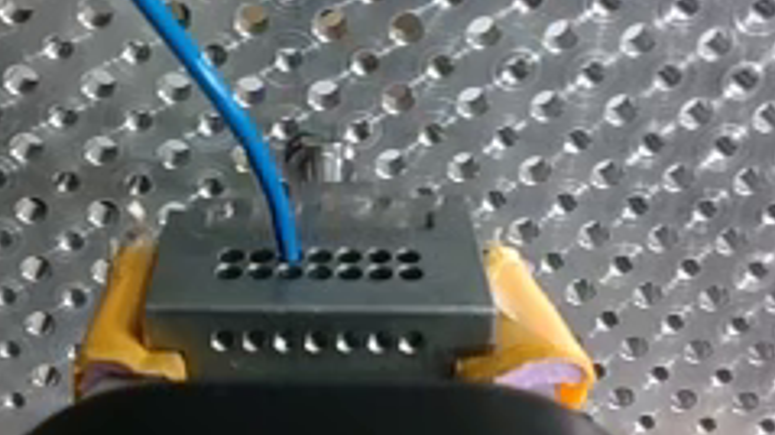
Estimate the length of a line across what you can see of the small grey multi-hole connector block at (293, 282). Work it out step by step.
Actual size ~ 4.0 cm
Edge pixels: (154, 282), (484, 282)
Apparent size = 484 - 154 = 330 px
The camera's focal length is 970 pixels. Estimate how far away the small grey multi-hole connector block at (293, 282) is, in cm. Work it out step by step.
Distance from the camera = focal length * actual size / apparent size = 970 * 4.0 / 330 = 11.8 cm
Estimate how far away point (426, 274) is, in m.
0.118
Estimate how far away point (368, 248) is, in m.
0.122
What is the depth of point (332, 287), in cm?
11.6
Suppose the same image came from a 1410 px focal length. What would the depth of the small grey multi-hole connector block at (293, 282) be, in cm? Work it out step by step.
Distance from the camera = focal length * actual size / apparent size = 1410 * 4.0 / 330 = 17.1 cm
